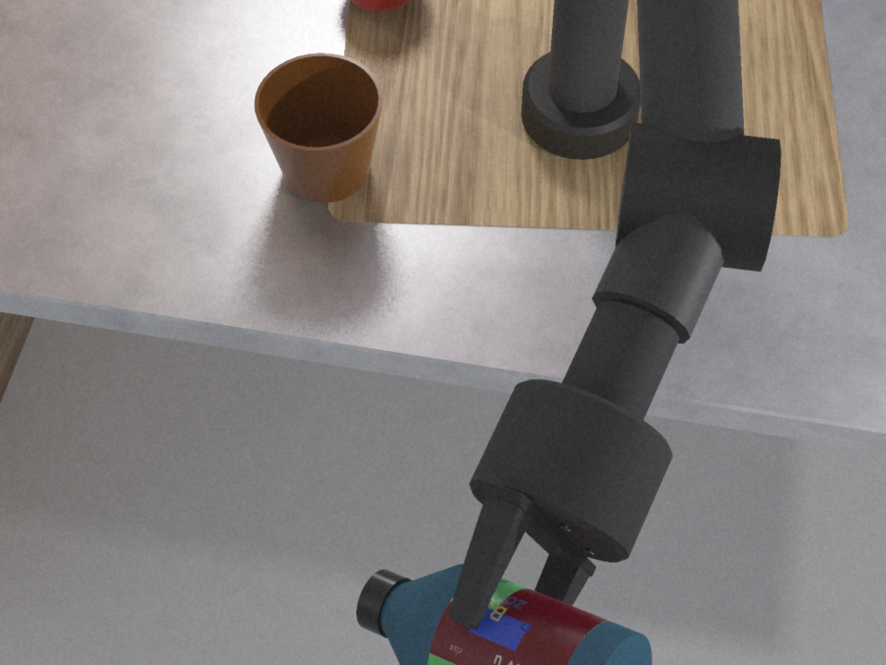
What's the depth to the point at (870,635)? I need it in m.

1.669

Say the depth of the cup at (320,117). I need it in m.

1.092

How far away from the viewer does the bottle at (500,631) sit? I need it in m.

0.645

